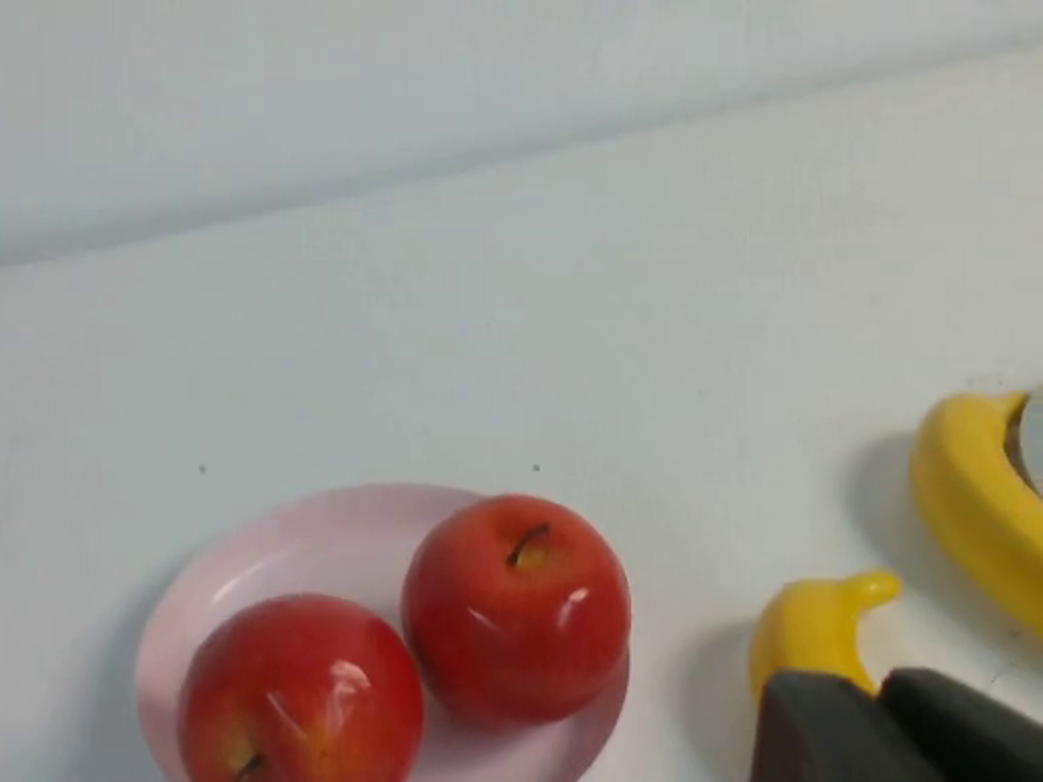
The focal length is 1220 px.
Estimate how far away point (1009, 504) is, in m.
0.462
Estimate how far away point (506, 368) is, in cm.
60.4
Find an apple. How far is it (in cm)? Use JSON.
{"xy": [301, 709], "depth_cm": 36.4}
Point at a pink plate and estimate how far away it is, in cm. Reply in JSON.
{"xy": [341, 543], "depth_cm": 51.7}
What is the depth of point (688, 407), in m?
0.571
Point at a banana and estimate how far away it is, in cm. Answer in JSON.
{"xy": [806, 630], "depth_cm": 41.5}
